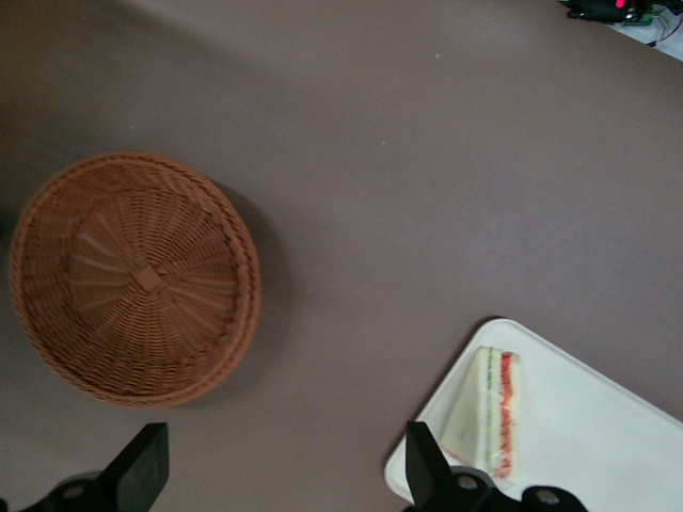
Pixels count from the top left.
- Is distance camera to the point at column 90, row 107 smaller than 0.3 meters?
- nope
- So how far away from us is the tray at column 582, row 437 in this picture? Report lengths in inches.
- Depth: 19.8 inches.
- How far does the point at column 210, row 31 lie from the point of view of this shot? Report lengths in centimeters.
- Around 47.8 centimeters.
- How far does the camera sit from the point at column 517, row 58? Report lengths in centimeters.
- The depth is 46.6 centimeters.
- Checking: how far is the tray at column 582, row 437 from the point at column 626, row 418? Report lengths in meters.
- 0.057 meters
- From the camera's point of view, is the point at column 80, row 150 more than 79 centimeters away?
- nope
